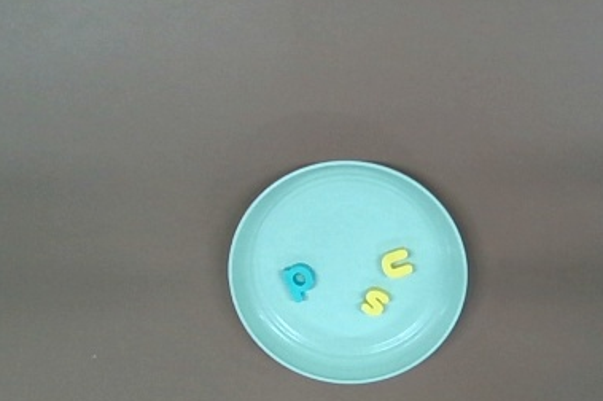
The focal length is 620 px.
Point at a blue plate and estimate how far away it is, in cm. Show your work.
Location: (341, 319)
Endpoints: (228, 272), (466, 272)
Apparent size = 466 − 228 = 238 px
Real size ≈ 19.7 cm
Distance from the camera = focal length × real size / apparent size = 620 × 19.7 / 238 = 51.3 cm
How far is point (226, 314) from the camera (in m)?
0.550
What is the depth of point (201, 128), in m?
0.498
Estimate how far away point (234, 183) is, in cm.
51.2
